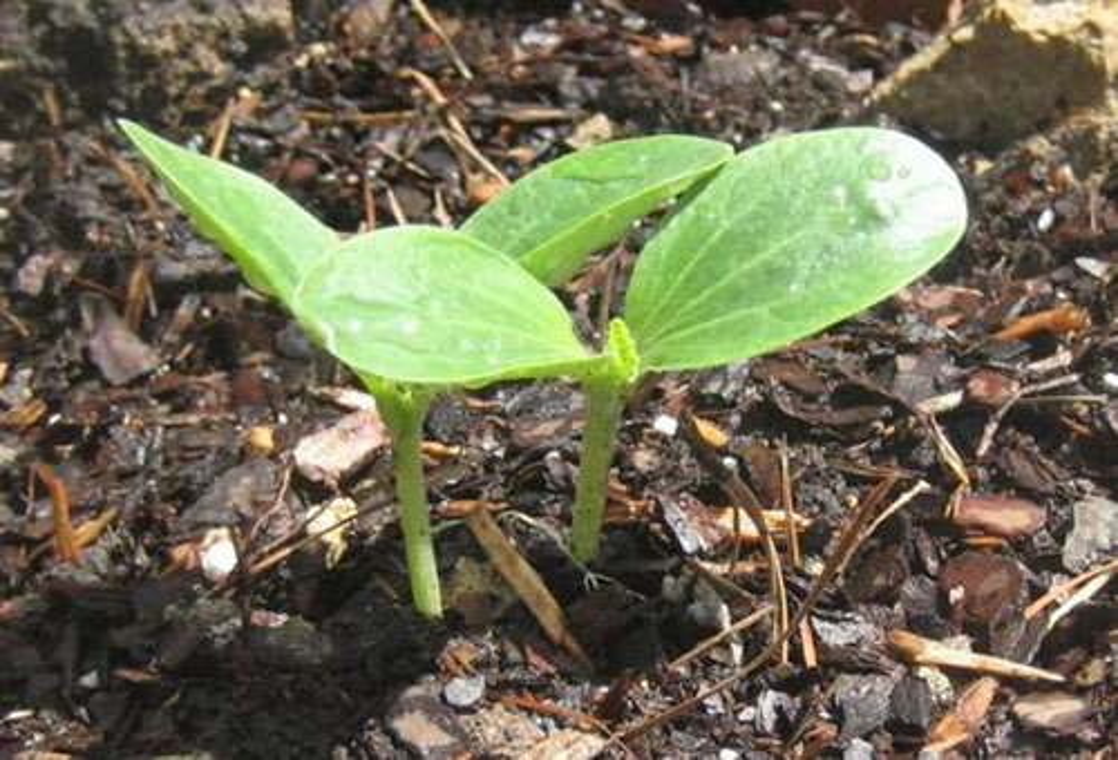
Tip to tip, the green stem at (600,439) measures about 34 millimetres.
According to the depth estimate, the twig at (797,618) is 340 millimetres from the camera.
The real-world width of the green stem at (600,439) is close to 5 millimetres.
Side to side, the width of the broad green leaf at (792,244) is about 26 millimetres.
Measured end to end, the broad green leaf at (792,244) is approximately 48 millimetres.
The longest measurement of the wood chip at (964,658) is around 27 millimetres.
